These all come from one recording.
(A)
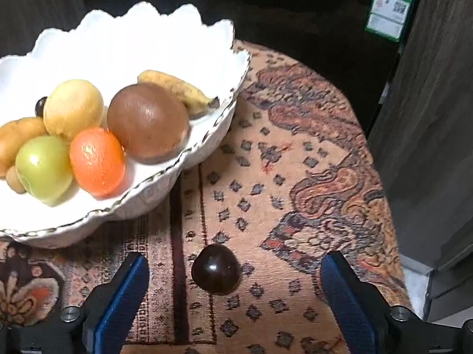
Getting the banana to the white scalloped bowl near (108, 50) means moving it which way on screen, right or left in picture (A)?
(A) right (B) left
B
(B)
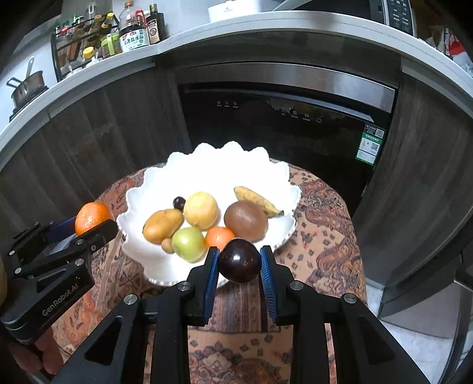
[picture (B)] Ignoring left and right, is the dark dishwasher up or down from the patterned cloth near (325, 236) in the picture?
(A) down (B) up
B
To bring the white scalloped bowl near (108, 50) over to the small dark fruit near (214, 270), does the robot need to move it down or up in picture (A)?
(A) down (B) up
A
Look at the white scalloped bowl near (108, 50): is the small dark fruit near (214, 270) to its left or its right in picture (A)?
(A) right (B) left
A
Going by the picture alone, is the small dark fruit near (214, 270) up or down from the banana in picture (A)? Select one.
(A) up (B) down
B
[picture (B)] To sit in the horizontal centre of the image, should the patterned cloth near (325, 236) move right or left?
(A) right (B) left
B
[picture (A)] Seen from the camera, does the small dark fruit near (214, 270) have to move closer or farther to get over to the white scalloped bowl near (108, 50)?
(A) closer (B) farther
B
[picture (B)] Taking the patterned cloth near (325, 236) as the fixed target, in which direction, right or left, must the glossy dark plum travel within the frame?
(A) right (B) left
A
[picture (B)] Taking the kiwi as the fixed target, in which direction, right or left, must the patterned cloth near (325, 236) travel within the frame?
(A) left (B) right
A
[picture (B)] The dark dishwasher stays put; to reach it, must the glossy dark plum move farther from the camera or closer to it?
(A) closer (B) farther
B
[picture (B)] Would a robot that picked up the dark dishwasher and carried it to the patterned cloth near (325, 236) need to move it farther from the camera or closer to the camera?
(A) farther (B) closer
B
